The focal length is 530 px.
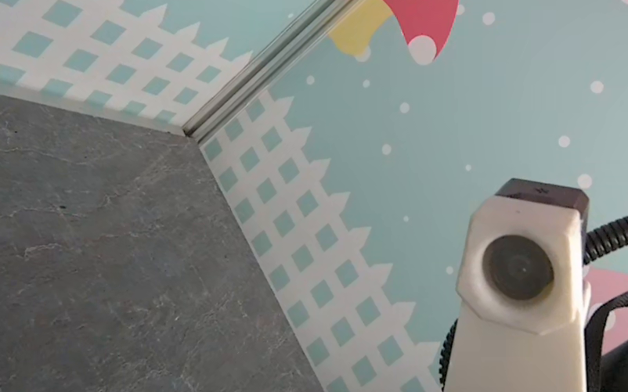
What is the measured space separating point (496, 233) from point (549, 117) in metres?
0.584

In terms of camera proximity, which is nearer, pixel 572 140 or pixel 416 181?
pixel 572 140

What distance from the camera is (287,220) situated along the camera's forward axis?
85.6cm

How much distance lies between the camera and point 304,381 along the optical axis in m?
0.732

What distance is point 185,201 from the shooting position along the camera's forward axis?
770 millimetres

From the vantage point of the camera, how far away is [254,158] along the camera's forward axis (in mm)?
895

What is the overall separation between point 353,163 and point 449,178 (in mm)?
153

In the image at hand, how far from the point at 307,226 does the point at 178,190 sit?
0.194 metres

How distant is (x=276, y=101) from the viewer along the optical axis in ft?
2.893

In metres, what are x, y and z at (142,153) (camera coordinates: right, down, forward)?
(-0.220, -0.058, 0.757)

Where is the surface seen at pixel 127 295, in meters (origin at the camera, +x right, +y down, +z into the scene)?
(-0.182, 0.091, 0.596)

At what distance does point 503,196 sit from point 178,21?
649 mm

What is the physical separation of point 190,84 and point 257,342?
380mm

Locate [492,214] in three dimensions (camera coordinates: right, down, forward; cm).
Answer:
(5.4, 0.5, 15.1)

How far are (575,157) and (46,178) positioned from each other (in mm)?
614

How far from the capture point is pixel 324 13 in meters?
0.821

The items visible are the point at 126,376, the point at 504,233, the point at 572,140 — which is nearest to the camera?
the point at 504,233

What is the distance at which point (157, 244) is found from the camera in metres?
0.676

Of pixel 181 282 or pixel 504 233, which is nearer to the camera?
pixel 504 233

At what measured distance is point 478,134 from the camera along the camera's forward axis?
70.7 cm

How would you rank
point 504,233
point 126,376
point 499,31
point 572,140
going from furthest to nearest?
point 499,31 → point 572,140 → point 126,376 → point 504,233

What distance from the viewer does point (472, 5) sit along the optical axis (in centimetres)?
72.0

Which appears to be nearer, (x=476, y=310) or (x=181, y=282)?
(x=476, y=310)
